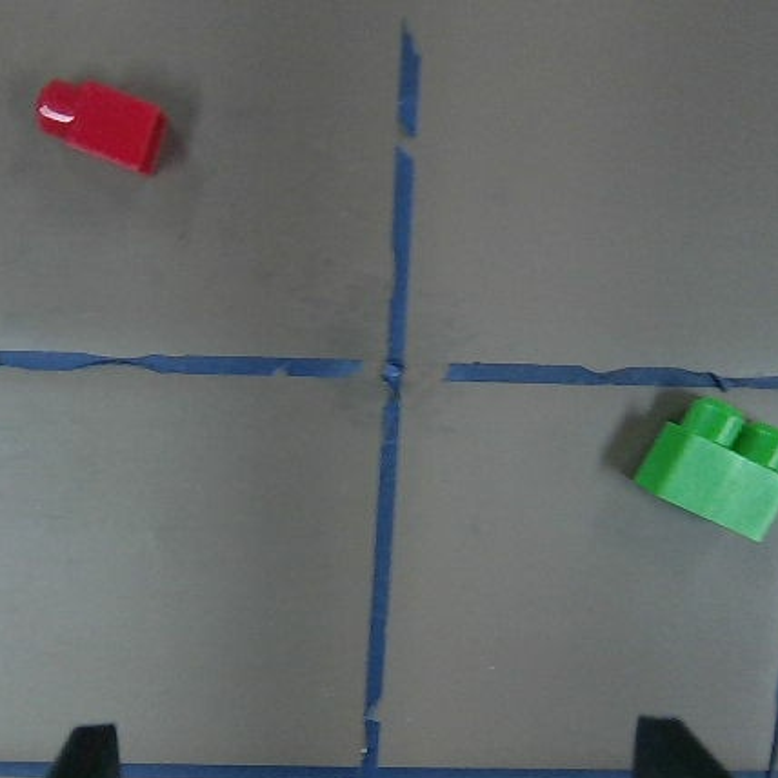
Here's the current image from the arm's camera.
<question>A person stands across from the camera looking straight at it. To that person, is the red block located at 106,122 on the right or left side of the green block located at 718,464?</question>
<answer>right</answer>
<question>If the robot finishes with the green block located at 718,464 and moves on to the red block located at 106,122, is its sideways motion in the image to the right or left?</question>
<answer>left</answer>
